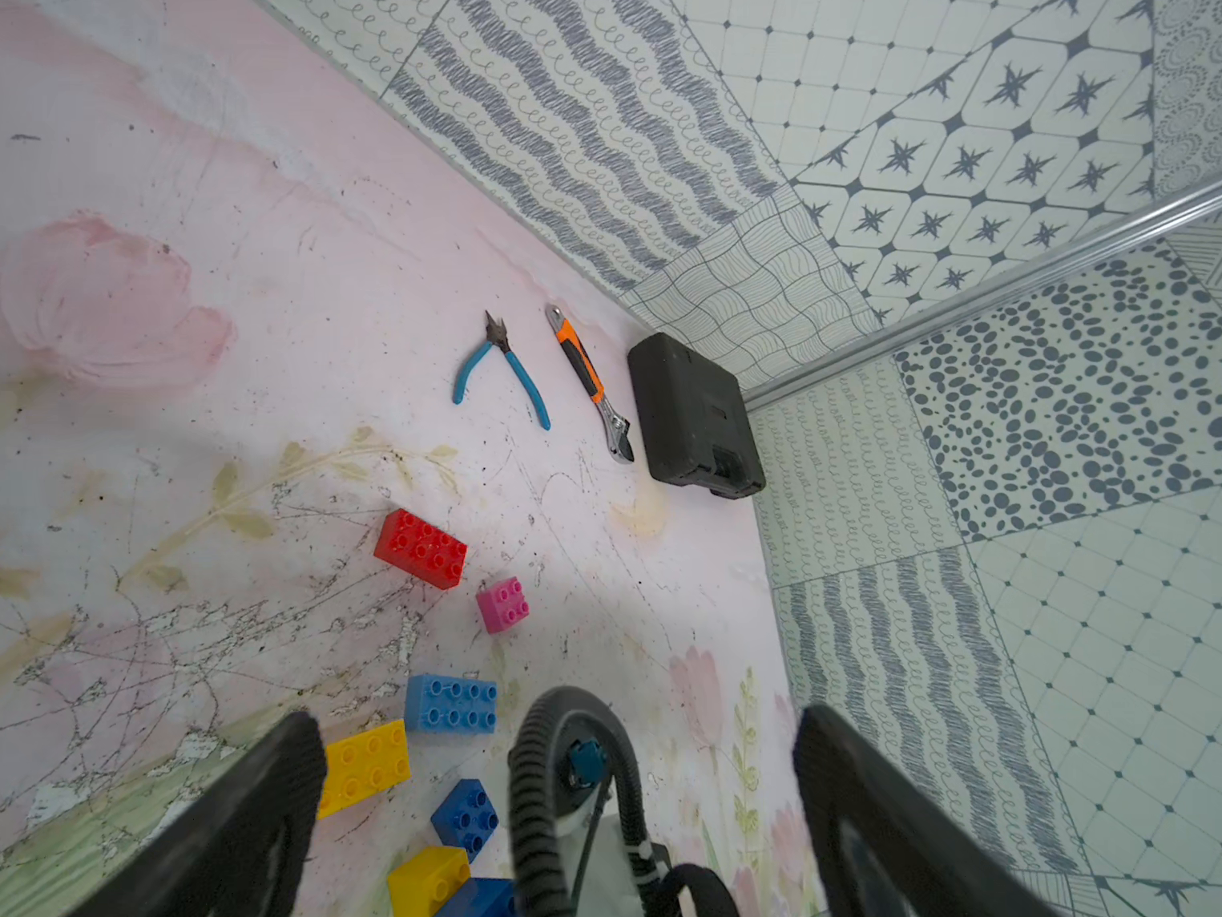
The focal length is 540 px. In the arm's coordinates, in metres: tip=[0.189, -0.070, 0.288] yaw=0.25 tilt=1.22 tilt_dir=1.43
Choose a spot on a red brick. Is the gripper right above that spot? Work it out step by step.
Red brick: at (421, 550)
Spot straight below the gripper: (145, 787)
Gap right in the image ~ 0.115 m
Gap up in the image ~ 0.140 m
Image right, in the arm's axes = (cos(yaw), sin(yaw)) = (cos(0.25), sin(0.25)) = (0.969, 0.247)
Image up, in the arm's axes = (-sin(yaw), cos(yaw)) = (-0.247, 0.969)
Move = gap right * image right + gap up * image up = 0.115 * (0.969, 0.247) + 0.140 * (-0.247, 0.969) = (0.077, 0.164) m
New position = tip + move = (0.189, -0.070) + (0.077, 0.164) = (0.266, 0.094) m
Distance to move = sqrt(0.077**2 + 0.164**2) = 0.181 m
Lined up (within 0.02 m)? 0.181 >= 0.02, so no
